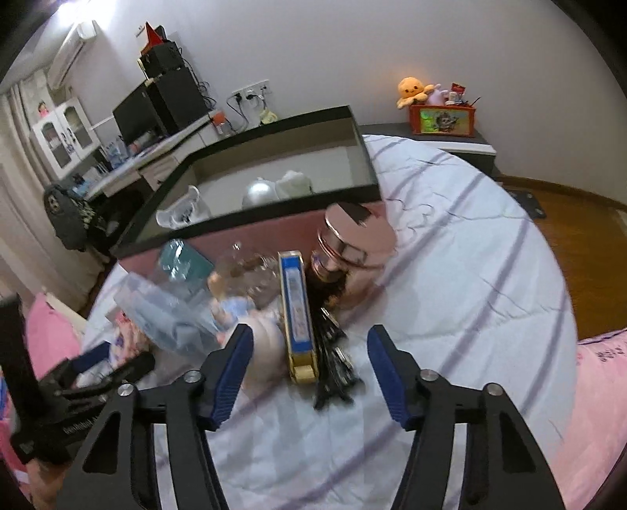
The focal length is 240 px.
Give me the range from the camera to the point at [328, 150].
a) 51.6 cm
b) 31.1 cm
b)
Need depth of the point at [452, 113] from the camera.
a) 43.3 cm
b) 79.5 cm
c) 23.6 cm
b)
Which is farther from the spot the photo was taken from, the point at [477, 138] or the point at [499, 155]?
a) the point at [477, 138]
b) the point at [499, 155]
b)
